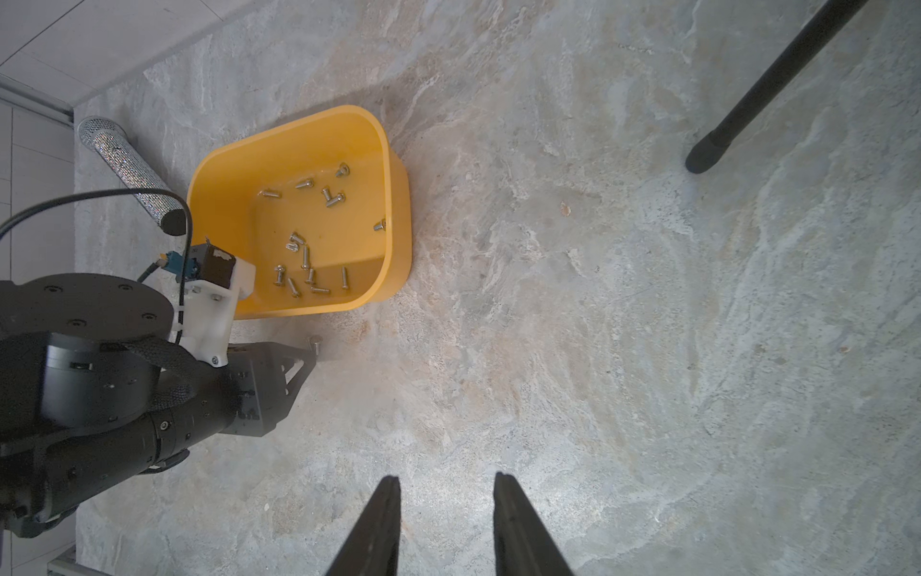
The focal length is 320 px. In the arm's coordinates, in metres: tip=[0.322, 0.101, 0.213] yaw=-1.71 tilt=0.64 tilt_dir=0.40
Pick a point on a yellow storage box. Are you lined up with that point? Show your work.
Yellow storage box: at (396, 209)
Spot straight below the gripper: (531, 384)
Error right in the picture ≈ -0.105 m
Error up in the picture ≈ 0.139 m
Picture right, in the arm's axes = (cos(yaw), sin(yaw)) = (cos(-1.71), sin(-1.71)) = (-0.139, -0.990)
Picture up, in the arm's axes = (-sin(yaw), cos(yaw)) = (0.990, -0.139)
Move = error right * picture right + error up * picture up = -0.105 * (-0.139, -0.990) + 0.139 * (0.990, -0.139) = (0.152, 0.085) m
New position = tip + move = (0.322, 0.101) + (0.152, 0.085) = (0.474, 0.186) m
Length of the move = sqrt(0.152^2 + 0.085^2) = 0.174 m
Lined up (within 0.02 m)? 0.174 >= 0.02, so no
